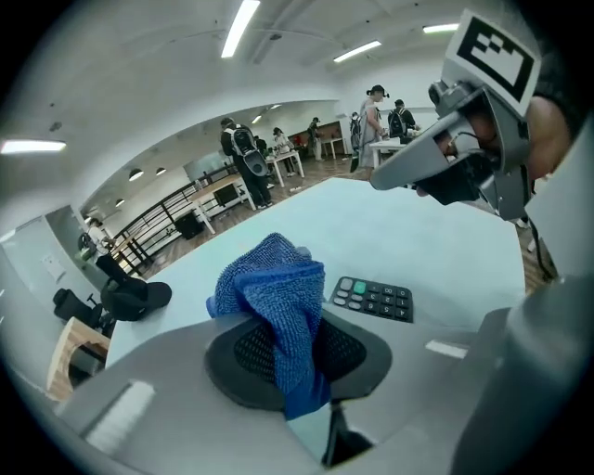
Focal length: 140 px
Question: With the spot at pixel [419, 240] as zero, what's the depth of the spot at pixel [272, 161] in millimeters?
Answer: 2825 millimeters.

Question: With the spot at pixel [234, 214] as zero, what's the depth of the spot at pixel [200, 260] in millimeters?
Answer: -2331 millimeters.

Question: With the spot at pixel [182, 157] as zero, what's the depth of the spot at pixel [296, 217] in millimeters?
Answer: -4261 millimeters.

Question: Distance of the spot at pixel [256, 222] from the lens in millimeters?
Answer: 522 millimeters.

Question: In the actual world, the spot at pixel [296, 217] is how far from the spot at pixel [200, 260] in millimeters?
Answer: 361 millimeters.

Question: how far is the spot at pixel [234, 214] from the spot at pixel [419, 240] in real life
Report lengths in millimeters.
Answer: 2973 millimeters.

